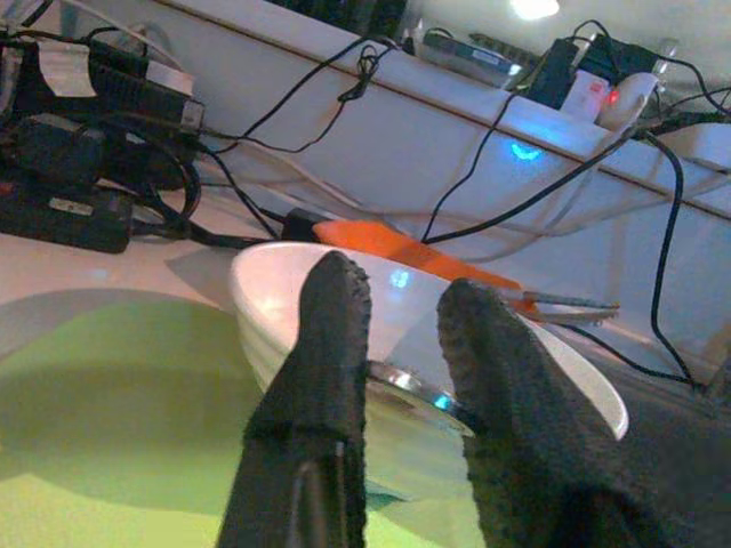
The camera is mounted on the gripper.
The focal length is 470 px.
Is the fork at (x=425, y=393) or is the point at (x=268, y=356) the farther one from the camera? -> the point at (x=268, y=356)
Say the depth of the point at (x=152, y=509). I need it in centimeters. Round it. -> 15 centimeters
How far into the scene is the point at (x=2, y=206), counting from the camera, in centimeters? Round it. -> 29 centimeters
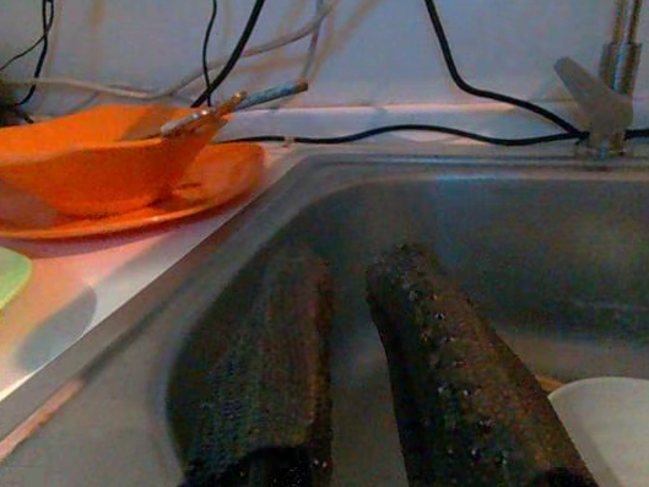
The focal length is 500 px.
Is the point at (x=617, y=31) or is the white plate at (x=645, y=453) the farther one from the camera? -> the point at (x=617, y=31)
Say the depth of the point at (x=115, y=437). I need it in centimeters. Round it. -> 16 centimeters
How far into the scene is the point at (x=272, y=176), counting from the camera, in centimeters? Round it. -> 43 centimeters
